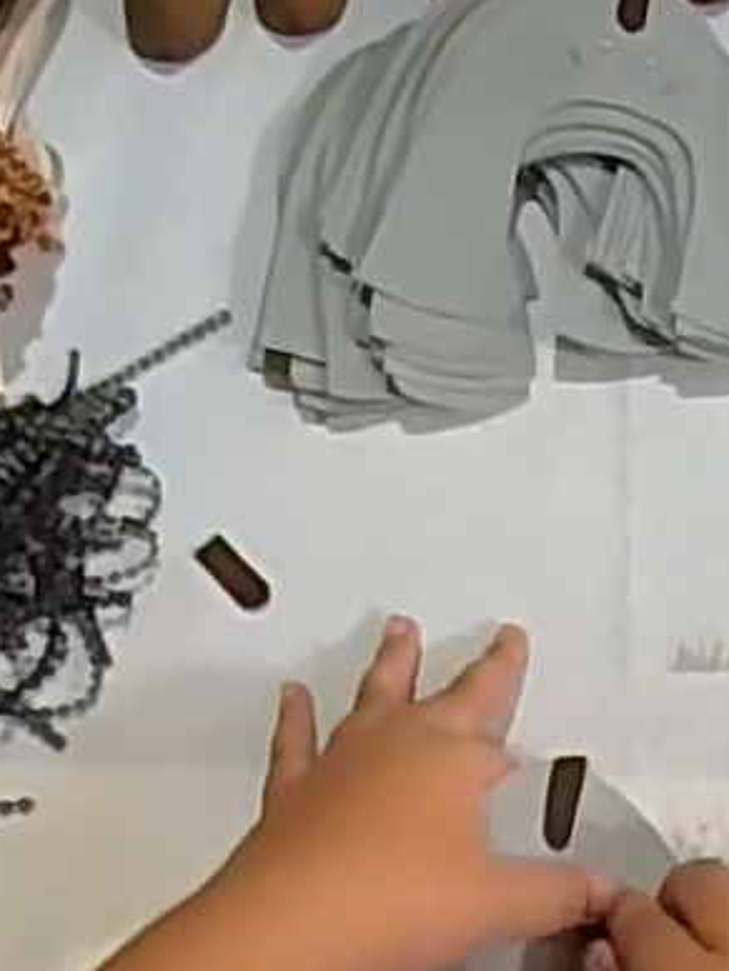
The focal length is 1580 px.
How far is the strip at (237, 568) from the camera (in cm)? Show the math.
Opposite edges: (203, 544), (266, 606)
True span: about 3.0 cm
Span in pixels = sqrt((266 - 203)^2 + (606 - 544)^2) = 88 px
Distance from the camera = focal length * true span / span in pixels = 1580 * 3.0 / 88 = 53.9 cm
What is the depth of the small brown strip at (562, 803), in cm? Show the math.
Opposite edges: (571, 755), (552, 850)
True span: about 2.9 cm
Span in pixels = sqrt((571 - 552)^2 + (850 - 755)^2) = 97 px
Distance from the camera = focal length * true span / span in pixels = 1580 * 2.9 / 97 = 47.2 cm
